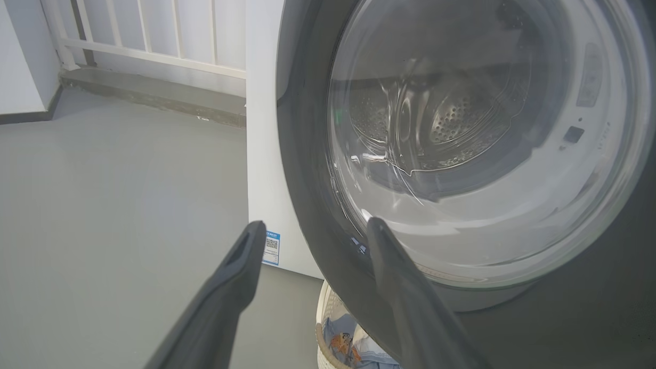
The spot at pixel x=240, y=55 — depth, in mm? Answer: ~1133 mm.
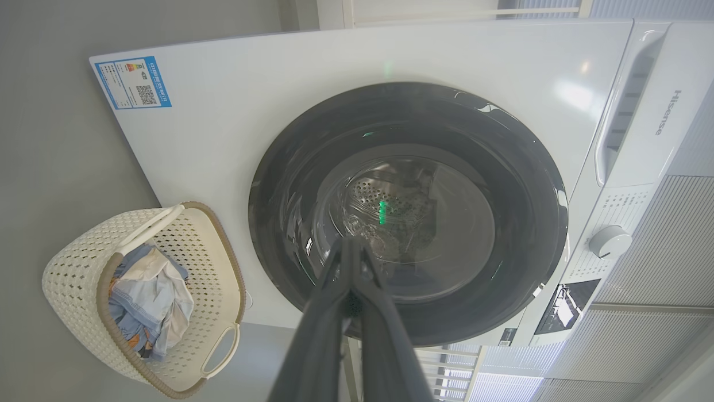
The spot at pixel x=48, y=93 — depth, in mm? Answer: ~339 mm.
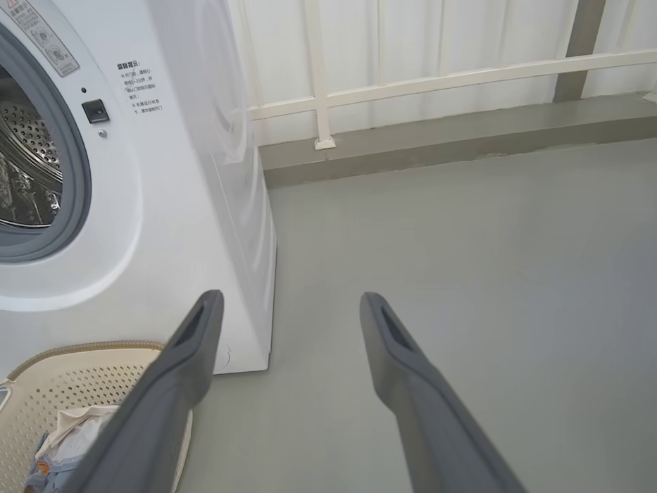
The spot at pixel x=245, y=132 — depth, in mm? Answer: ~596 mm.
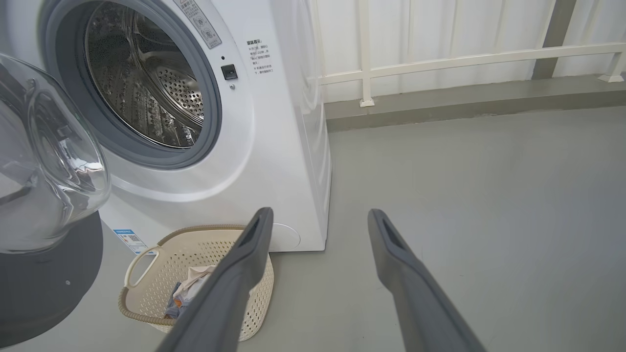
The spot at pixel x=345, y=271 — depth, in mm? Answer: ~551 mm.
